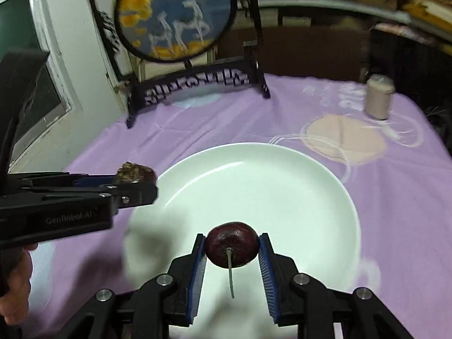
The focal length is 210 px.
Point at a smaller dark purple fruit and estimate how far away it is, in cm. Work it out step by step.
Location: (235, 235)
Edges: (229, 222), (234, 267)
Span in pixels = sqrt((234 - 229)^2 + (267 - 222)^2) = 45 px
True span ≈ 2.6 cm
Depth = focal length * true span / span in pixels = 210 * 2.6 / 45 = 12.1 cm
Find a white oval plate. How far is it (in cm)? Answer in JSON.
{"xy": [275, 189], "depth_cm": 26.7}
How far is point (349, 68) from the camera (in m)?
0.863
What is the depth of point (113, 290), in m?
0.200
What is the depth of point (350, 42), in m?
0.766
